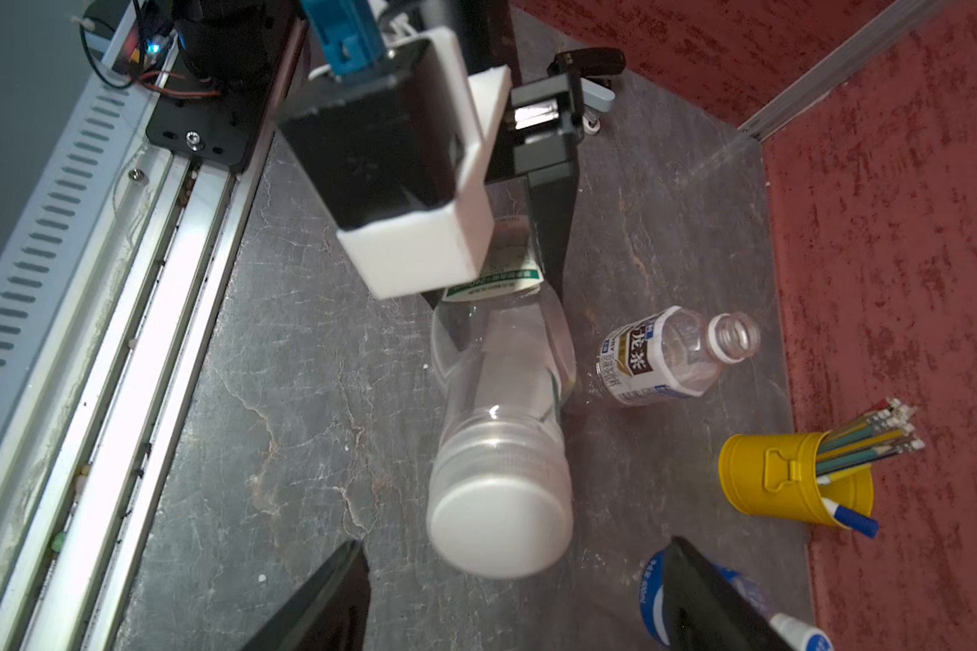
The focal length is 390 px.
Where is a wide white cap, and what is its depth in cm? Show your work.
Position in the image: (500, 487)
Edges: (429, 499), (570, 499)
Size in pixels = 570 - 429 = 141 px
Physical size ≈ 3.7 cm
Distance = focal length * physical size / size in pixels = 390 * 3.7 / 141 = 10.2 cm
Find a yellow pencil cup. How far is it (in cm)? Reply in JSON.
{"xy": [767, 465], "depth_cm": 43.2}
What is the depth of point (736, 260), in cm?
60.0
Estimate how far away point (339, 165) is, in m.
0.080
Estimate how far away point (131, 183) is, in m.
0.317
